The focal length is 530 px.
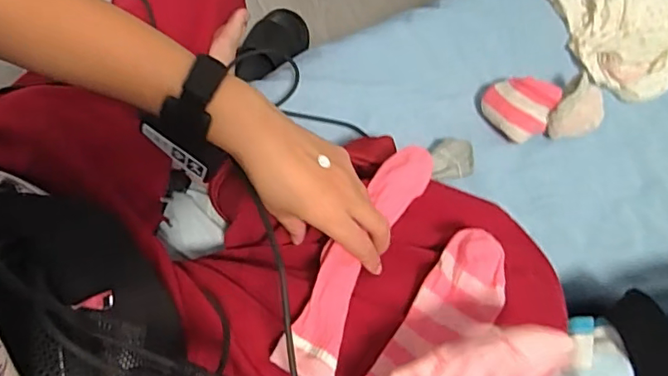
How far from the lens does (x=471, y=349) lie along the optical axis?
1.108 feet

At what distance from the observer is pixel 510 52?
25.19 inches

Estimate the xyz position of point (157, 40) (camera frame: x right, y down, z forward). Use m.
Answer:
(-0.121, -0.101, 0.352)

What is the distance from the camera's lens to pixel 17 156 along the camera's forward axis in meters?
0.454

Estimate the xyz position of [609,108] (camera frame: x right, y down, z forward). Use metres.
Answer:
(0.318, -0.092, 0.636)

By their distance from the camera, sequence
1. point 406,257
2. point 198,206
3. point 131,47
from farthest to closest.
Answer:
point 198,206
point 406,257
point 131,47

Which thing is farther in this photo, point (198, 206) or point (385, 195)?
point (198, 206)

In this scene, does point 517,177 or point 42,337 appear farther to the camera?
point 517,177

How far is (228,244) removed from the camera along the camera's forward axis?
1.772ft

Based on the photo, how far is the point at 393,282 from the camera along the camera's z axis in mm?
444

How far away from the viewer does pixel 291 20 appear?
1056mm

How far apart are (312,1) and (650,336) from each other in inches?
35.47

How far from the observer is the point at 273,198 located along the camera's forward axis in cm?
39.7

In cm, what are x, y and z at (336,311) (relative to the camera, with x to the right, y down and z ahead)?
(0.2, 9.9, 43.0)

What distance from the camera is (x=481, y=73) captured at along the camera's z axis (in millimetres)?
636

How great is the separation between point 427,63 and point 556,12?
171mm

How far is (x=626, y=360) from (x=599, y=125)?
269 millimetres

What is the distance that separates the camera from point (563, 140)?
62.4cm

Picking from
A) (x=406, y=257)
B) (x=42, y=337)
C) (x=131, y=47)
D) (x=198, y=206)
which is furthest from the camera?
(x=198, y=206)

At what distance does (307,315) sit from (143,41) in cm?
24.2

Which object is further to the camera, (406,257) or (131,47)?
(406,257)

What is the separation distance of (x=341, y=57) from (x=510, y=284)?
335 mm

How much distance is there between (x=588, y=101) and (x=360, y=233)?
13.43 inches
